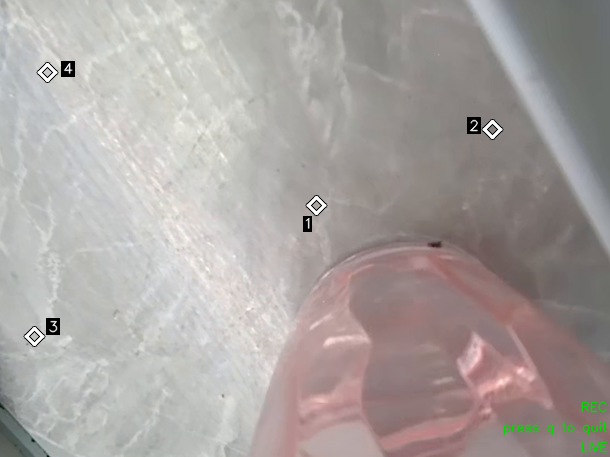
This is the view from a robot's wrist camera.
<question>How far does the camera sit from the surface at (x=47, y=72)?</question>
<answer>approx. 5.2 in</answer>
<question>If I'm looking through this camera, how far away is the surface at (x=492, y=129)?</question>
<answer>approx. 5.2 in</answer>
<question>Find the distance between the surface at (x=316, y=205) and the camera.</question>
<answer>approx. 5.5 in</answer>
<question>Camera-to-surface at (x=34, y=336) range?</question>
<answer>approx. 6.2 in</answer>
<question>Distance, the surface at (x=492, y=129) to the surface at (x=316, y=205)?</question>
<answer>approx. 1.8 in</answer>
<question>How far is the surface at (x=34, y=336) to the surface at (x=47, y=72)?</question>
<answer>approx. 2.9 in</answer>
